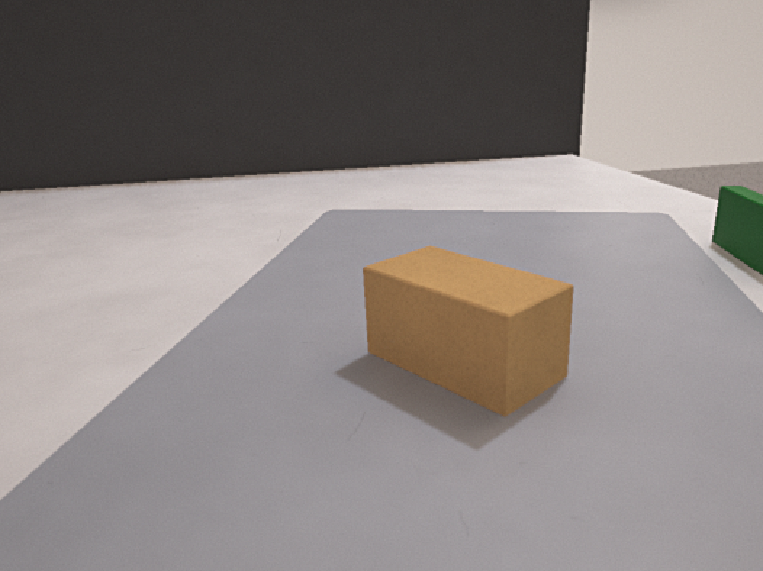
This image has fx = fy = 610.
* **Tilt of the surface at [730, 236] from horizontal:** 90°
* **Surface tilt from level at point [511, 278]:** 0°
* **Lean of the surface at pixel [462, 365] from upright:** 0°
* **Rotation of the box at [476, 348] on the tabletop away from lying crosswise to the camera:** 49°
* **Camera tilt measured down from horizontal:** 21°
